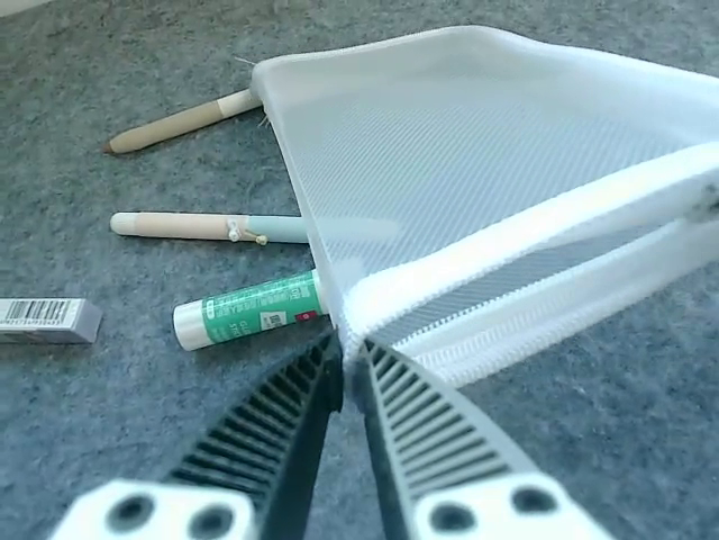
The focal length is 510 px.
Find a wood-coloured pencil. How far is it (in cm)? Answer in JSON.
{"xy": [181, 123], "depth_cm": 26.9}
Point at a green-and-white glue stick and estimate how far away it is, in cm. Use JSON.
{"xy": [248, 309], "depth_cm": 20.1}
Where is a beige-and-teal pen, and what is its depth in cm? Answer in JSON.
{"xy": [203, 225], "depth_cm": 23.1}
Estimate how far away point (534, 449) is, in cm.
18.5
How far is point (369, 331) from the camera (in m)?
0.129
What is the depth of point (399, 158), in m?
0.206
